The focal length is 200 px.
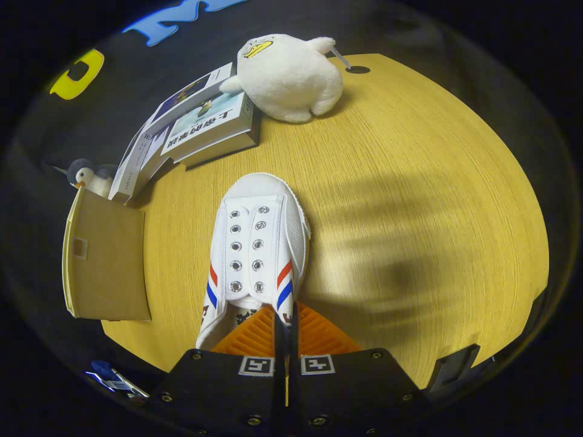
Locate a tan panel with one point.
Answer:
[104,260]

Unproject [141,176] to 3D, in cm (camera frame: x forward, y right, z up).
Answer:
(35.2, -34.0, 11.5)

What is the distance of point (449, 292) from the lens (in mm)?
140

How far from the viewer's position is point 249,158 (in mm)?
295

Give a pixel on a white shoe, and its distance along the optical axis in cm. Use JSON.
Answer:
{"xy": [256, 243], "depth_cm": 14.7}

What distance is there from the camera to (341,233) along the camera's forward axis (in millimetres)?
206

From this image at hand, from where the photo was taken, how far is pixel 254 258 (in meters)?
0.14

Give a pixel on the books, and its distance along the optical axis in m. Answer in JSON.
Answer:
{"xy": [195, 127], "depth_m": 0.267}

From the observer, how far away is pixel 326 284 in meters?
0.19

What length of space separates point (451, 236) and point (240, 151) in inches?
12.93

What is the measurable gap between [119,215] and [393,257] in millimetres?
473

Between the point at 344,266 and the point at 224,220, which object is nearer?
the point at 224,220

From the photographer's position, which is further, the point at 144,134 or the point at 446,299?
the point at 144,134

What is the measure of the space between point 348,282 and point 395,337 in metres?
0.09

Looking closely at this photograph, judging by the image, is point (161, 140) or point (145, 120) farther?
point (145, 120)

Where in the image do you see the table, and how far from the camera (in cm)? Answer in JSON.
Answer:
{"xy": [408, 182], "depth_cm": 19.7}

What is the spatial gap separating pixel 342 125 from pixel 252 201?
0.20 m

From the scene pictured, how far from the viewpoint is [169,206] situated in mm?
337

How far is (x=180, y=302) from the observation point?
25.2cm

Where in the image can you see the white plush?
(286,76)

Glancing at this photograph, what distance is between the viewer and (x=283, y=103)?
242mm

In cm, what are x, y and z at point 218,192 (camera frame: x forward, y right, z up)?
(29.4, -11.4, 4.8)
